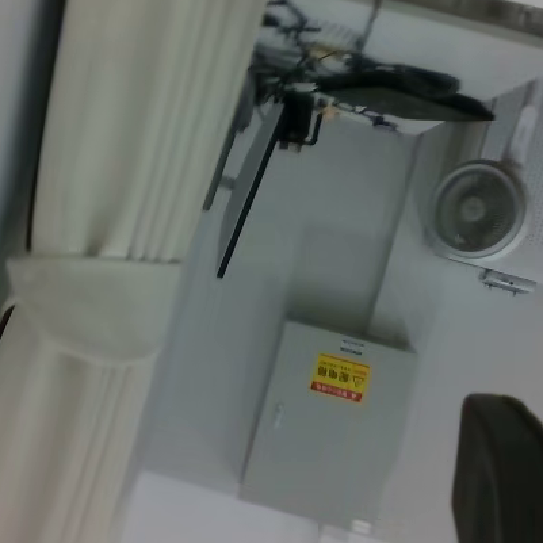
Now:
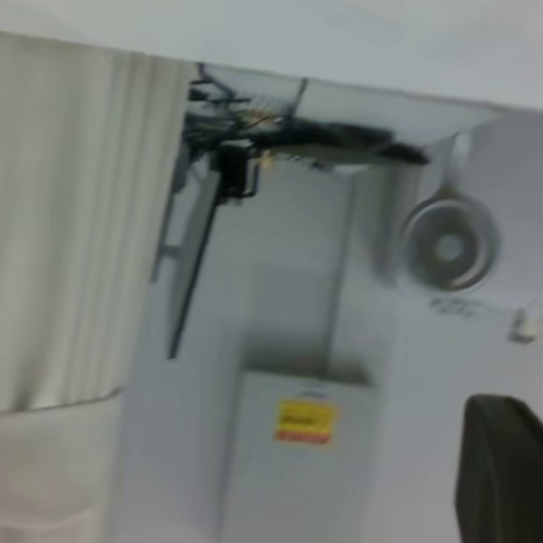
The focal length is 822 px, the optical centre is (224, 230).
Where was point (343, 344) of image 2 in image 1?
[386, 308]
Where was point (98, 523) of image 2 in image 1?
[148, 372]
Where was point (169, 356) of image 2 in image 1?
[218, 275]
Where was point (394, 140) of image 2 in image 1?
[459, 90]
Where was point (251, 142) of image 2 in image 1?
[316, 86]
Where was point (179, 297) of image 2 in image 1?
[233, 222]
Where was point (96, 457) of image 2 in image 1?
[153, 311]
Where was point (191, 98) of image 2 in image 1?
[264, 23]
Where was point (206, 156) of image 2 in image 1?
[271, 98]
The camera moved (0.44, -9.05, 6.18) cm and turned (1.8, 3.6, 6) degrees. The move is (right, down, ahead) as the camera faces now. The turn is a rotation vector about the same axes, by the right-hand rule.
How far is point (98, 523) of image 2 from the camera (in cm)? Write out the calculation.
Same point in image 1: (148, 372)
Lens distortion: small
Without the rotation = (148, 372) rotated by (-1.8, -3.6, -6) degrees = (112, 410)
Shift in y = 410 - 523 = -113 px
Pixels from centre = 410 - 230 = 180 px
Depth = (focal length * move down - pixels from centre * move ahead) / shift = (822 * (-9.05) - 180 * 6.18) / (-113) = (-7439.1 - 1112.4) / (-113) = -8551.5 / (-113) = 75.7 cm
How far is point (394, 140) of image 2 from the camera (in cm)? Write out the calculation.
Same point in image 1: (459, 90)
Lens distortion: small
Without the rotation = (459, 90) rotated by (-1.8, -3.6, -6) degrees = (389, 98)
Shift in y = 98 - 140 = -42 px
Pixels from centre = 98 - 230 = -132 px
Depth = (focal length * move down - pixels from centre * move ahead) / shift = (822 * (-9.05) - (-132) * 6.18) / (-42) = (-7439.1 - (-815.76)) / (-42) = -6623.34 / (-42) = 157.7 cm
